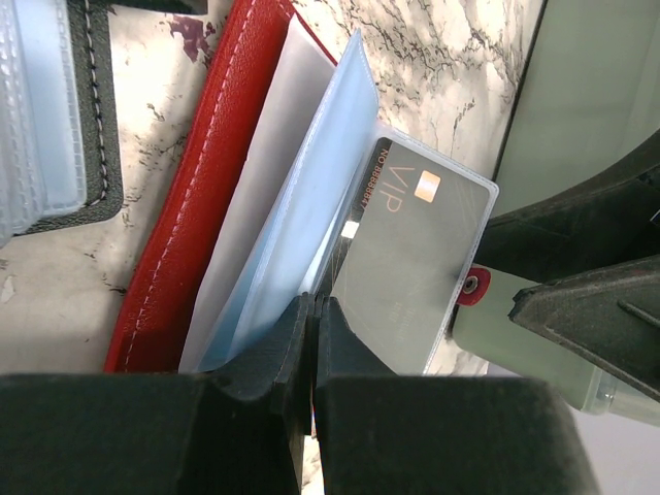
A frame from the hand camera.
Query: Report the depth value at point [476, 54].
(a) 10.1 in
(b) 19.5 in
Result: a
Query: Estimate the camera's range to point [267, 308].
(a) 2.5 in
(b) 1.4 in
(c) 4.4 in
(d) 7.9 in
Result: c
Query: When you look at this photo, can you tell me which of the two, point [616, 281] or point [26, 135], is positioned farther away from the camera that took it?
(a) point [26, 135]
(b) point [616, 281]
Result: b
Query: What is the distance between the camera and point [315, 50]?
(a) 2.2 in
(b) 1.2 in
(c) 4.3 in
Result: c
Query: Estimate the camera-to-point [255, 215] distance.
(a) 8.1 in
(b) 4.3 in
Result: b
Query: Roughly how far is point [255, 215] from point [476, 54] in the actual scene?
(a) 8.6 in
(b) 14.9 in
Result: a
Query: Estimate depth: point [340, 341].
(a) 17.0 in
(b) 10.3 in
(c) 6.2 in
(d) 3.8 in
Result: d
